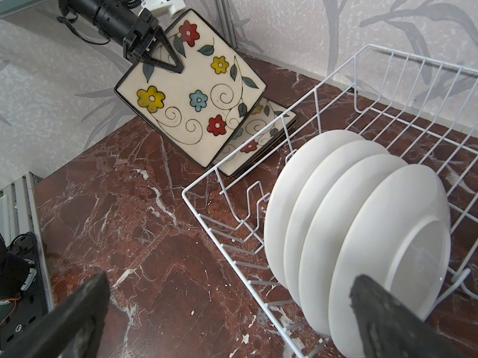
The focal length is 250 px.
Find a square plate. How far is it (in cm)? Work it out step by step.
Pixel: (195, 104)
Opposite edges: (156, 130), (233, 49)
Size in the image = sqrt((233 - 156)^2 + (130 - 49)^2) = 112 px
Real size ≈ 21.3 cm
Distance from the camera = focal length * real size / size in the image = 250 * 21.3 / 112 = 47.5 cm
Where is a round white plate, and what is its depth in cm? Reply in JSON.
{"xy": [328, 141], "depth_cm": 26.9}
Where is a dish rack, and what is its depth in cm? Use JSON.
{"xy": [442, 104], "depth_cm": 43.8}
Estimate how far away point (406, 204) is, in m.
0.22
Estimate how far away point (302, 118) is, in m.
0.56
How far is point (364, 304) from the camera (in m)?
0.09
